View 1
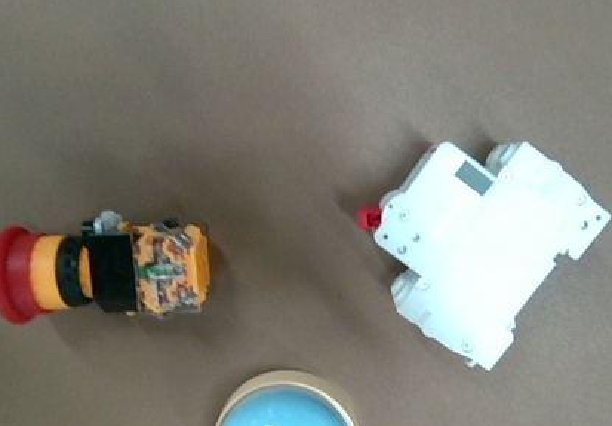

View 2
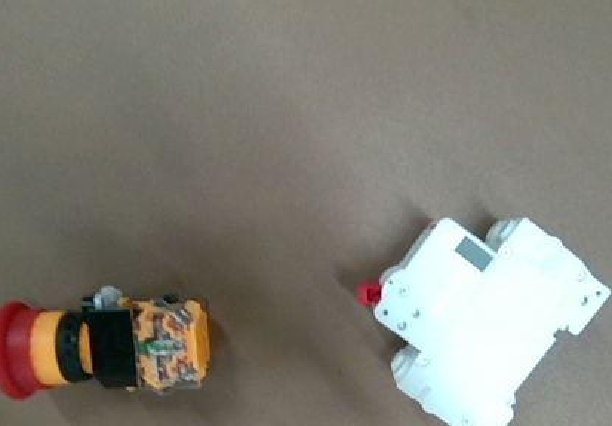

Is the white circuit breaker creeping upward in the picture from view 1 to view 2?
No
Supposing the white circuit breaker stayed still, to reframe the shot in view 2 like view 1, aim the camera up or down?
Down
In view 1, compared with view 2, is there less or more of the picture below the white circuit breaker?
More
